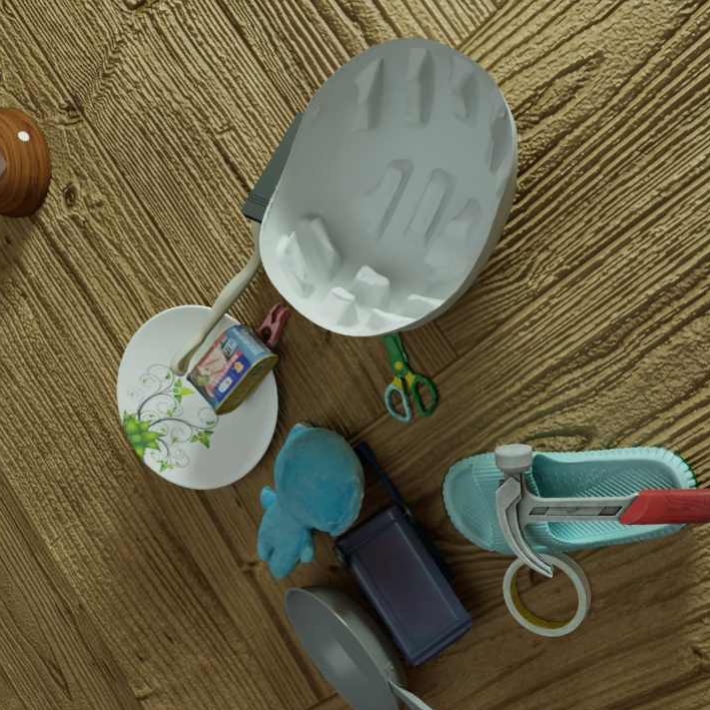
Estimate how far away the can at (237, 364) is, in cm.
108.1
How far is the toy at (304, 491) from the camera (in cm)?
106.1
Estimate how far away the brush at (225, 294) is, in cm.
107.4
